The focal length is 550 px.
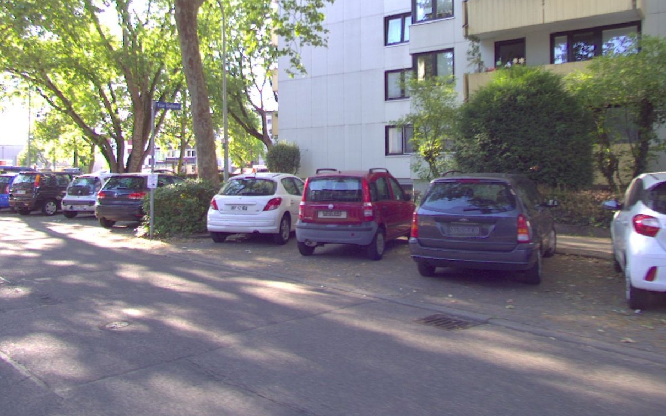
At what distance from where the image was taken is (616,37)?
19439 millimetres

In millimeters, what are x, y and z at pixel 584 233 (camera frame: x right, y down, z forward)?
(5329, 505, 12007)

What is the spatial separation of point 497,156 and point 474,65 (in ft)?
31.9

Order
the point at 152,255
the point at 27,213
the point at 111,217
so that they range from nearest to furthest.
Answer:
the point at 152,255 → the point at 111,217 → the point at 27,213

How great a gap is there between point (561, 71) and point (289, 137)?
15.6 meters

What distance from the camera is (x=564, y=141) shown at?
43.1 ft

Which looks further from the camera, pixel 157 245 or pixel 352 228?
pixel 157 245

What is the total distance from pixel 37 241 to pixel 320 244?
8812mm

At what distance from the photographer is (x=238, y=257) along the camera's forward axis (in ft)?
36.5

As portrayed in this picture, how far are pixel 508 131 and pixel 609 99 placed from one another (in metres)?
2.49

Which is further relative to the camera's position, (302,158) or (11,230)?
(302,158)

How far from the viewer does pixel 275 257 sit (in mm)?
11278

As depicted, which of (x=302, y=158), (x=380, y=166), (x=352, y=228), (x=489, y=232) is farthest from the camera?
(x=302, y=158)

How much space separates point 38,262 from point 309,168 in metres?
20.9

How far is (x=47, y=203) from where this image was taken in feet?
61.8

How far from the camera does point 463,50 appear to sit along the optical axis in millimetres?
22356

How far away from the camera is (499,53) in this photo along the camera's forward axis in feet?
71.5

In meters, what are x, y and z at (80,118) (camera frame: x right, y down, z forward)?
(-18.87, -6.51, 39.83)

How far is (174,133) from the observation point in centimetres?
5814

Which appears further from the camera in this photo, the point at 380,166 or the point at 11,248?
the point at 380,166

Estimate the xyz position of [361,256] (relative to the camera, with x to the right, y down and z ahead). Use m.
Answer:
(0.49, 0.81, 9.72)

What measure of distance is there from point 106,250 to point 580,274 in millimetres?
9705

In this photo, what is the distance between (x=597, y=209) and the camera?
38.7ft
